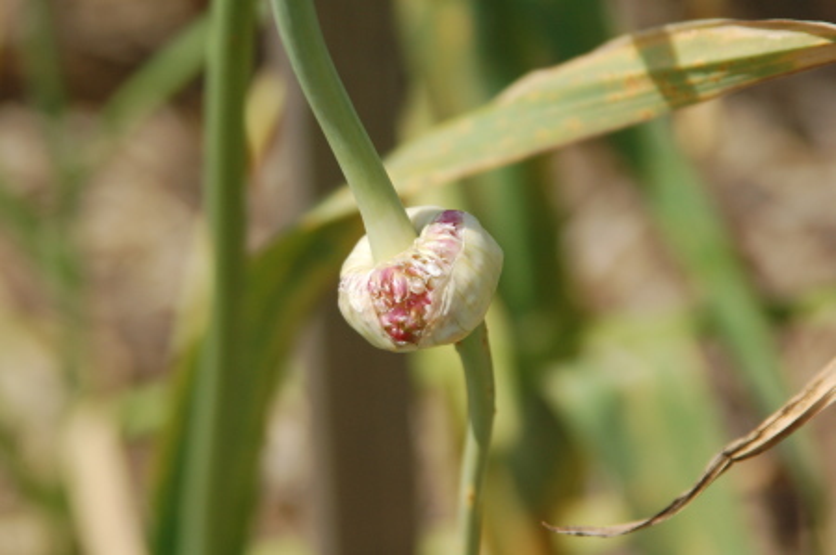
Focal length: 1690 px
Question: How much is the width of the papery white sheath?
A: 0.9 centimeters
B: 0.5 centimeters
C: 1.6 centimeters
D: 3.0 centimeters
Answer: D

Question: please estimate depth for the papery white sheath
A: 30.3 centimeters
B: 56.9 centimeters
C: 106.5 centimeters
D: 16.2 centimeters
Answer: A

